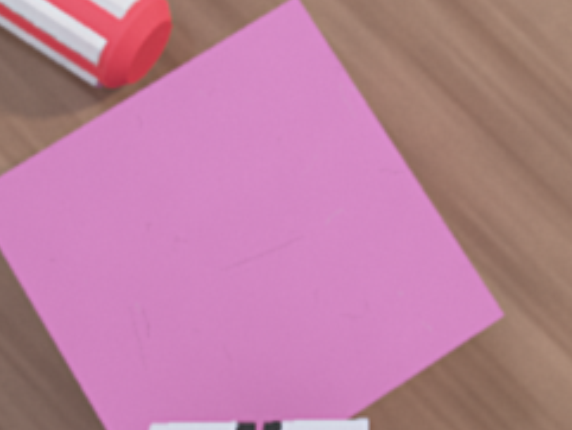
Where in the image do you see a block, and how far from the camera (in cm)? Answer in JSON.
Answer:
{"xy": [236, 245], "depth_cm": 12.9}

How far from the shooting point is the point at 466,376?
18.1cm

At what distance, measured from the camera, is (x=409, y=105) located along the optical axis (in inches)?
7.30

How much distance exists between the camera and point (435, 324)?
5.01 inches

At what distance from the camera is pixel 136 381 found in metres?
0.128

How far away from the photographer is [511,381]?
181mm

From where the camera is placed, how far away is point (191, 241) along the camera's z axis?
0.424 ft

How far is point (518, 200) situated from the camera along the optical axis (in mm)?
183
